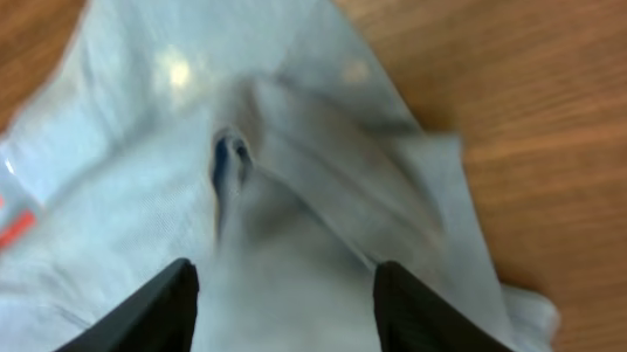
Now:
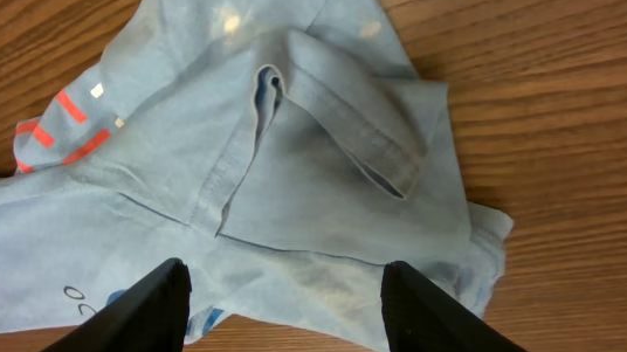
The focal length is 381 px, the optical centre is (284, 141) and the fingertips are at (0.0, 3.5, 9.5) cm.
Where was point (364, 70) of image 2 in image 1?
[352, 126]
